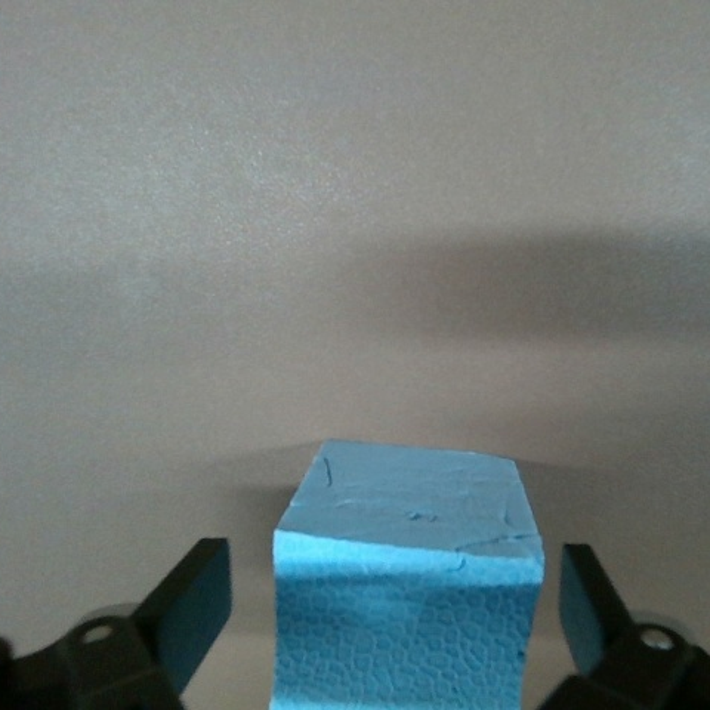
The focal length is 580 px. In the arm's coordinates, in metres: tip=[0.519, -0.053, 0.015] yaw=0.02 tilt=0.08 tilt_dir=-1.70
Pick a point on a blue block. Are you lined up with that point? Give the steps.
Blue block: pixel (400, 590)
Spot straight below the gripper: (396, 578)
Offset right in the picture ~ 0.004 m
Offset up in the picture ~ 0.024 m, after correcting for the viewing angle (in raw pixels, the point is below the landing spot)
Picture right, in the arm's axes = (cos(yaw), sin(yaw)) = (cos(0.02), sin(0.02)) = (1.000, 0.020)
Picture up, in the arm's axes = (-sin(yaw), cos(yaw)) = (-0.020, 1.000)
Move = offset right * picture right + offset up * picture up = 0.004 * (1.000, 0.020) + 0.024 * (-0.020, 1.000) = (0.004, 0.024) m
New position = tip + move = (0.519, -0.053) + (0.004, 0.024) = (0.523, -0.029) m
Length of the move = sqrt(0.004**2 + 0.024**2) = 0.024 m
Lined up (within 0.02 m)? 0.024 >= 0.02, so no
